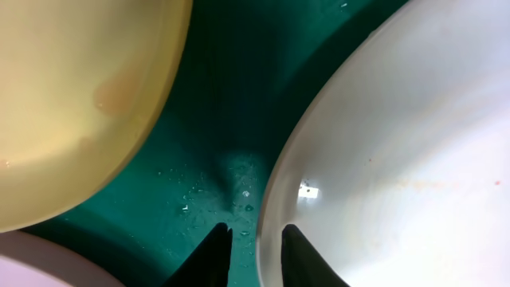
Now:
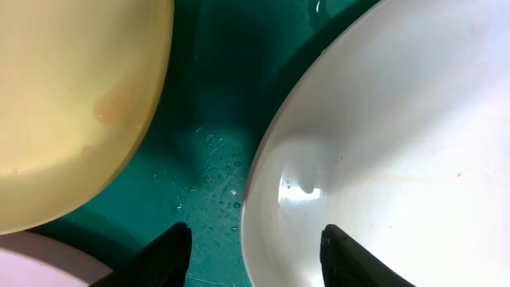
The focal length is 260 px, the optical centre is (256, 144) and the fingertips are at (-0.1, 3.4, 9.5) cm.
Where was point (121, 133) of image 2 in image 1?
[124, 125]
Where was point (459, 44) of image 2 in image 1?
out of view
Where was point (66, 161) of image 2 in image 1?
[60, 154]
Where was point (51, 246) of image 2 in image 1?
[47, 249]
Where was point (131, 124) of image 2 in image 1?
[136, 116]
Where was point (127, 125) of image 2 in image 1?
[131, 117]
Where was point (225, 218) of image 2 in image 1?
[236, 222]
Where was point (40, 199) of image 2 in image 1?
[32, 197]
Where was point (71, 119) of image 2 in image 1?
[67, 107]
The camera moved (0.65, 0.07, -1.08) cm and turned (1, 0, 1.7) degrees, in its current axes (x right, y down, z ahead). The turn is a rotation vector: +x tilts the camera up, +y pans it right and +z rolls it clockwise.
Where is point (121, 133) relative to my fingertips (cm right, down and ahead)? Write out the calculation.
Match in image 1: (124, 125)
Lens distortion: small
Without the rotation = (124, 125) rotated by (-1, 0, -1.7) degrees = (124, 133)
Disparity in x = 124 - 121 = 3 px, too small to triangulate
Estimated depth: about 9.1 cm
Right of the camera = (x - centre x) * depth / focal length = (121 - 256) * 9.1 / 260 = -4.7 cm
Down from the camera = (y - centre y) * depth / focal length = (133 - 144) * 9.1 / 260 = -0.4 cm
Offset = (right, down, depth) - fingertips = (-4.7, -0.4, 9.1) - (-0.1, 3.4, 9.5) = (-4.6, -3.8, -0.4) cm
Between the fingers? no
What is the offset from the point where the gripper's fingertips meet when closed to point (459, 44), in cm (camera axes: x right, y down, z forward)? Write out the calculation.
Match in image 1: out of view, so can't triangulate
Estimated depth: about 8.5 cm
Right of the camera = (x - centre x) * depth / focal length = (459 - 256) * 8.5 / 260 = 6.6 cm
Down from the camera = (y - centre y) * depth / focal length = (44 - 144) * 8.5 / 260 = -3.3 cm
Offset = (right, down, depth) - fingertips = (6.6, -3.3, 8.5) - (-0.1, 3.4, 9.5) = (6.7, -6.7, -1.0) cm
Between the fingers? no
